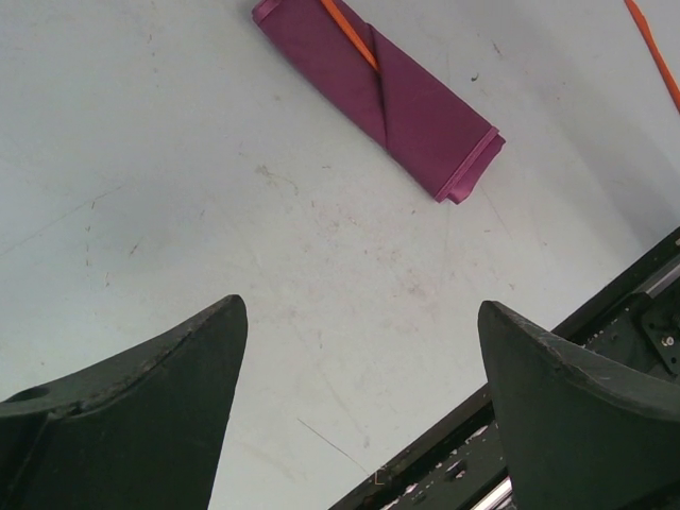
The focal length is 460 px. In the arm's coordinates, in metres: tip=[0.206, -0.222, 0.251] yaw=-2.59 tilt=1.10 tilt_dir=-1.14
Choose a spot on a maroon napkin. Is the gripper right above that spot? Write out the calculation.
Maroon napkin: pixel (438, 137)
Going straight down, the gripper lands at: (293, 336)
Error right in the image ≈ 0.125 m
Error up in the image ≈ 0.180 m
Image right, in the arm's axes = (cos(yaw), sin(yaw)) = (cos(-2.59), sin(-2.59)) = (-0.852, -0.524)
Image up, in the arm's axes = (-sin(yaw), cos(yaw)) = (0.524, -0.852)
Move = error right * image right + error up * image up = 0.125 * (-0.852, -0.524) + 0.180 * (0.524, -0.852) = (-0.012, -0.219) m
Goal = tip + move = (0.206, -0.222) + (-0.012, -0.219) = (0.194, -0.441) m
Distance to move = sqrt((-0.012)^2 + (-0.219)^2) = 0.219 m
Lined up (within 0.02 m)? 0.219 >= 0.02, so no
